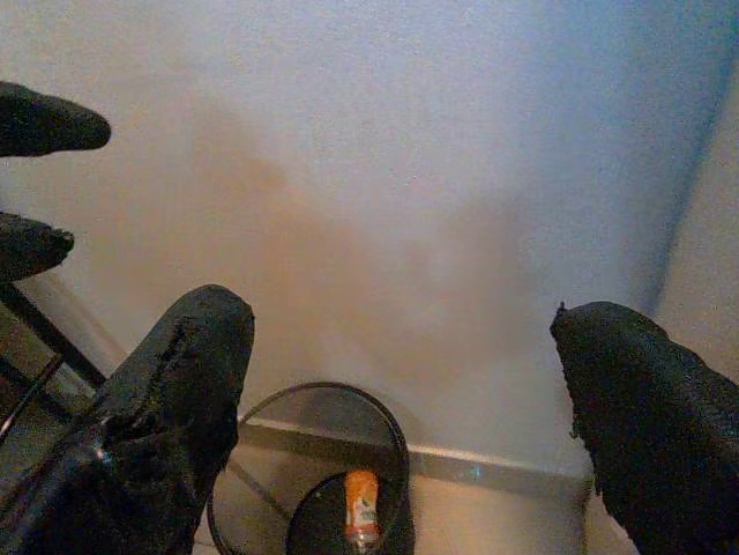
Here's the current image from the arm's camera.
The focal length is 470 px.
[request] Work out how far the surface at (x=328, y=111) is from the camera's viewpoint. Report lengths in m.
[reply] 0.385
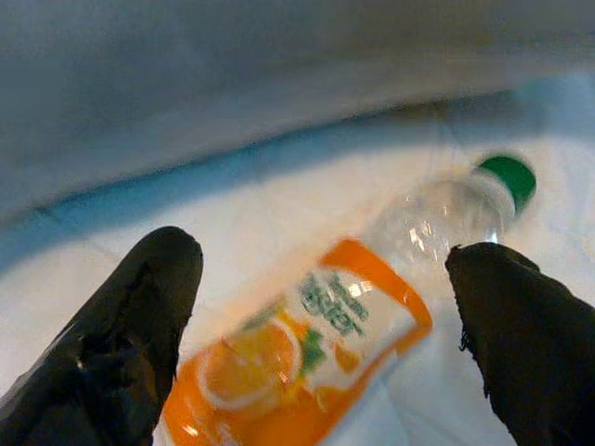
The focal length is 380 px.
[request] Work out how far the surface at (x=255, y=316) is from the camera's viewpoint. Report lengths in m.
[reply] 0.157
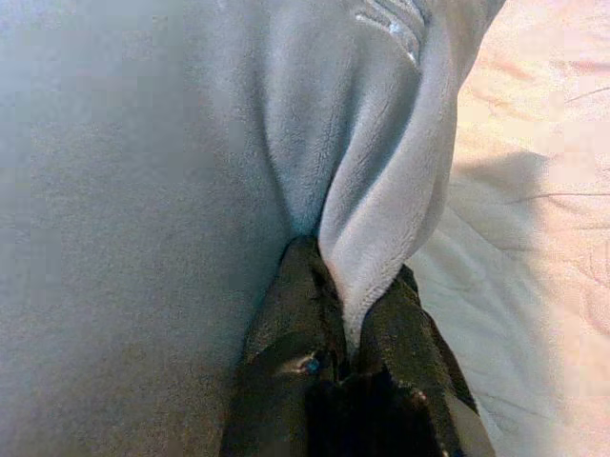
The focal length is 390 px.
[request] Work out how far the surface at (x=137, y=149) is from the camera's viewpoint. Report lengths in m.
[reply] 0.079
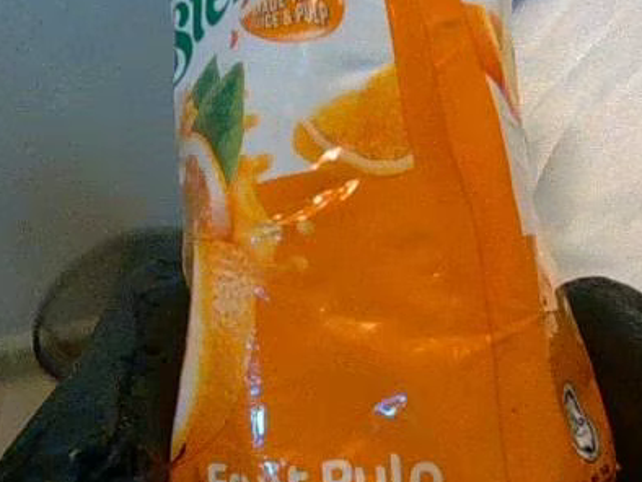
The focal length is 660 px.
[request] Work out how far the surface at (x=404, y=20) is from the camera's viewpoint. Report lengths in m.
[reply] 0.071
